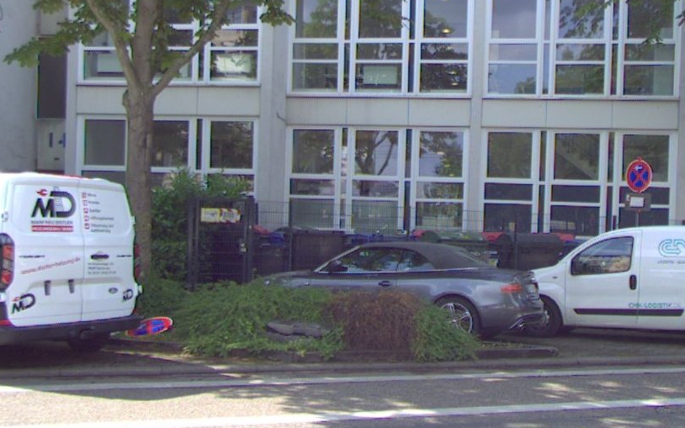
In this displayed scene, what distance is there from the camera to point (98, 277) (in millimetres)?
8871

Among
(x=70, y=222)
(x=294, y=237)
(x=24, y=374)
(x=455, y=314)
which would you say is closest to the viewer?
(x=24, y=374)

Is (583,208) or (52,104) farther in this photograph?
(52,104)

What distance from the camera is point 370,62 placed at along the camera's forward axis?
23.7 metres

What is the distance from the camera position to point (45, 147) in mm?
23785

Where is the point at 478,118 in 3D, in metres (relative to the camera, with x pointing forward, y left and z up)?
(22.74, -3.73, 2.54)

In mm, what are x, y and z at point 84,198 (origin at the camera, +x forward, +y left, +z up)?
(8751, 2705, 159)

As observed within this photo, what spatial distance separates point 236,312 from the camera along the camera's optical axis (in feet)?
32.7

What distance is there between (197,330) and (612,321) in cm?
634

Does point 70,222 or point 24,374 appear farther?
point 70,222

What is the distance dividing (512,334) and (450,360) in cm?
286

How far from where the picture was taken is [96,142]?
24449 mm

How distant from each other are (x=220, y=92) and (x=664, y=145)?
11966 mm

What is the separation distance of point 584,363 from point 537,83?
46.9 feet

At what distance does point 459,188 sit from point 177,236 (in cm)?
937

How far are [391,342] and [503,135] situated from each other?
728 inches

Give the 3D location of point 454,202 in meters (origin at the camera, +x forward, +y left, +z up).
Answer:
(22.94, -3.12, 0.31)

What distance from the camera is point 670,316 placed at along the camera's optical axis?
1182 cm

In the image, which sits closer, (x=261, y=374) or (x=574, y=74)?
(x=261, y=374)

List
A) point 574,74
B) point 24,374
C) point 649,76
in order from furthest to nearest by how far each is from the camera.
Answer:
point 574,74 > point 649,76 > point 24,374

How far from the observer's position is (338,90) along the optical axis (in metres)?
23.4

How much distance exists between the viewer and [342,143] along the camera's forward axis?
23337 mm

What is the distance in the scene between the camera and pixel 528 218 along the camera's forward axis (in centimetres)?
2263
